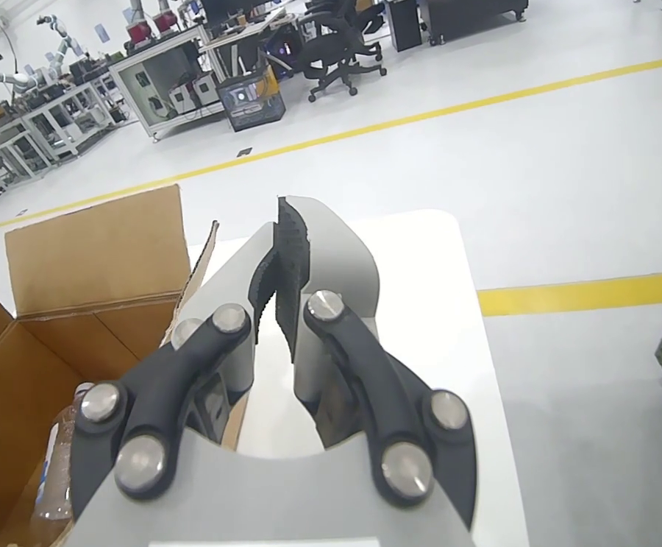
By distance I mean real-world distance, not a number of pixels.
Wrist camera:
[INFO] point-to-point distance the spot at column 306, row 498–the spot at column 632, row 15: 12 feet
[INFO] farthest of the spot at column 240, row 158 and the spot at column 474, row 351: the spot at column 240, row 158
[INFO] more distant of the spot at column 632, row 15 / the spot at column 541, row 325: the spot at column 632, row 15
